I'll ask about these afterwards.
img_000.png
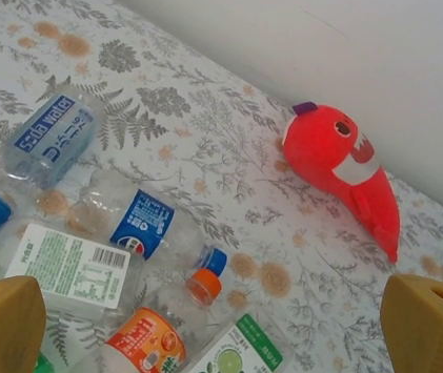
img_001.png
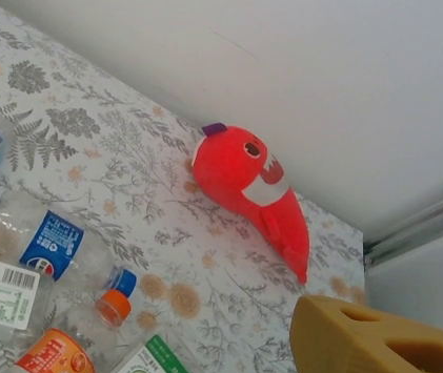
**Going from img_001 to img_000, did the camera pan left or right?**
Left.

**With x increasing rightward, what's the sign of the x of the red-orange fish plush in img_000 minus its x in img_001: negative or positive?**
Positive.

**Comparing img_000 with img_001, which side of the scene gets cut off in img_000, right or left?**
Right.

